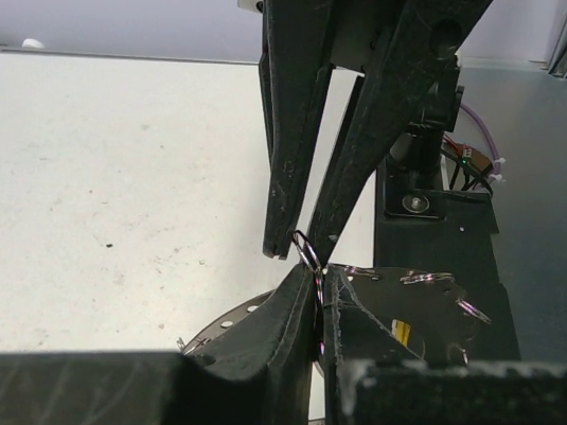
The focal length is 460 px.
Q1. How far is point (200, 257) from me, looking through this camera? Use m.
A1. 0.49 metres.

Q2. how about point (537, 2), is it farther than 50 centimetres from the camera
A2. Yes.

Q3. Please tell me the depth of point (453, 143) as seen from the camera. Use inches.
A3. 23 inches.

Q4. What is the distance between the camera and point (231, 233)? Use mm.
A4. 513 millimetres.

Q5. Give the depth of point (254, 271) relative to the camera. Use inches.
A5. 19 inches.

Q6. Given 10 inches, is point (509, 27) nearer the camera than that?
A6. No.

